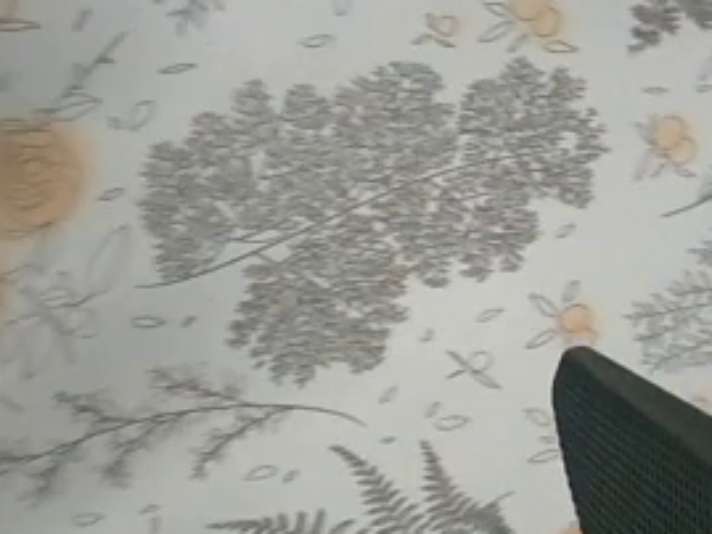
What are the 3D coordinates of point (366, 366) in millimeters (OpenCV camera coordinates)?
(3, 29, 303)

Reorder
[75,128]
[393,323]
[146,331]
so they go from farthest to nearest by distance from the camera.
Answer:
[393,323] → [146,331] → [75,128]

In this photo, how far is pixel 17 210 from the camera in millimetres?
260

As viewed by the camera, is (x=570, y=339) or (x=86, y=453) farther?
(x=570, y=339)

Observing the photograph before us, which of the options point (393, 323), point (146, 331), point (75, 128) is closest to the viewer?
point (75, 128)

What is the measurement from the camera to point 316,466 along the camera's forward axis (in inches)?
12.18

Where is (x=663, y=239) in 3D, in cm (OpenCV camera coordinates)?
(9.1, -0.8, 31.8)

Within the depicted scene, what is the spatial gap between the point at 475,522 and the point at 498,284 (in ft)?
0.261

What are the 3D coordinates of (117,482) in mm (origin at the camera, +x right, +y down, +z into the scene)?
(-68, 61, 293)

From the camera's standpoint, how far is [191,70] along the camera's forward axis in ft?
0.858

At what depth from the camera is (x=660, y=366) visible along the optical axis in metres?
0.333

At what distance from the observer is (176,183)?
270mm

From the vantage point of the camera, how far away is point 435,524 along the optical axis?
328mm

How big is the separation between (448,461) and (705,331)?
90 mm

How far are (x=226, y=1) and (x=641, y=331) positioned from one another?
0.163m

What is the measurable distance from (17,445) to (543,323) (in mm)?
156

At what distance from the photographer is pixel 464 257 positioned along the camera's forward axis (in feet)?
0.986

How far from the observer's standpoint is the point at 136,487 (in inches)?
11.61

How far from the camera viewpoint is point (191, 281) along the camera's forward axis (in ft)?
0.918

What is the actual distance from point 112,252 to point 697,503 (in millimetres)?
197

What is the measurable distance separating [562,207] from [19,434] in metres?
0.166

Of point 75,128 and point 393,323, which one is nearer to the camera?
point 75,128
